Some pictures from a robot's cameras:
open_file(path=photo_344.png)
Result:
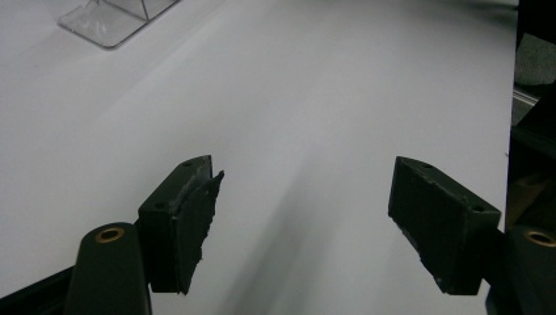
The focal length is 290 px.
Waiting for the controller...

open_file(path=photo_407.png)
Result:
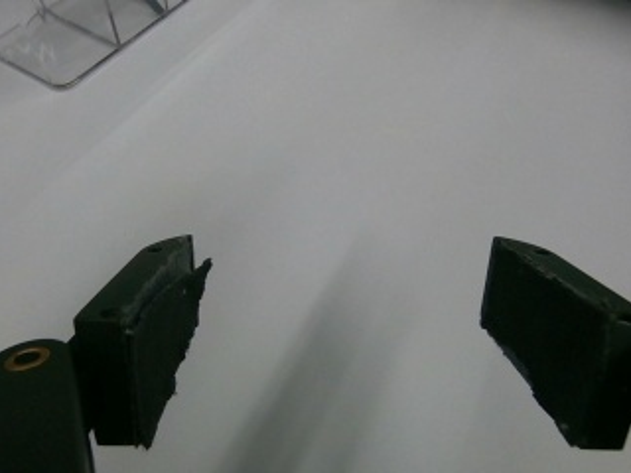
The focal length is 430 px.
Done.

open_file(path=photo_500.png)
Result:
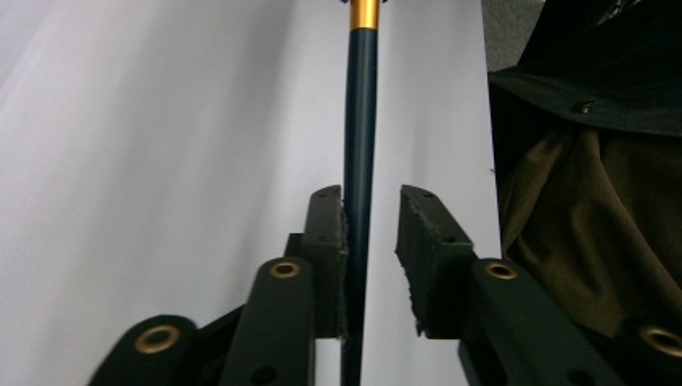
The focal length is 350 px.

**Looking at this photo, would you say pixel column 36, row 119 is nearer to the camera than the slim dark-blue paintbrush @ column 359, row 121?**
No

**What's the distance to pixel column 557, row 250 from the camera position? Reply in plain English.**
The camera sees pixel column 557, row 250 at a depth of 25.8cm.

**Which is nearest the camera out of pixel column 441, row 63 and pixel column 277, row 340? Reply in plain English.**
Measured from the camera, the closer of pixel column 441, row 63 and pixel column 277, row 340 is pixel column 277, row 340.

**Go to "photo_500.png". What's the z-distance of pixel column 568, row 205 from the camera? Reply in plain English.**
The z-distance from the camera to pixel column 568, row 205 is 25.5cm.

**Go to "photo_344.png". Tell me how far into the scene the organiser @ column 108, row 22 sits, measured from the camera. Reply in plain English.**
The camera is separated from the organiser @ column 108, row 22 by 23.2cm.

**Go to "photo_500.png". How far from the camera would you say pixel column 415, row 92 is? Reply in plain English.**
Seen from the camera, pixel column 415, row 92 lies at a depth of 21.2cm.

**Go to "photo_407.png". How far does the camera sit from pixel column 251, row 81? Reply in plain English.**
The camera sees pixel column 251, row 81 at a depth of 23.8cm.

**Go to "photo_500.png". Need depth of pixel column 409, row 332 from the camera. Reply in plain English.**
The distance between the camera and pixel column 409, row 332 comes out to 16.2cm.

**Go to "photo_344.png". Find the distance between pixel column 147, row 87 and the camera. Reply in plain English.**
The z-distance from the camera to pixel column 147, row 87 is 20.7cm.

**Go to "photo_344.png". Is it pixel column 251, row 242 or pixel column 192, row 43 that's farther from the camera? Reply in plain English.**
When pixel column 251, row 242 and pixel column 192, row 43 are compared by camera distance, the farther is pixel column 192, row 43.

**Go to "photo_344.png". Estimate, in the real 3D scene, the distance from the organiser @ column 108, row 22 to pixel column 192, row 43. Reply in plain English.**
The distance from the organiser @ column 108, row 22 to pixel column 192, row 43 is 7.1cm.

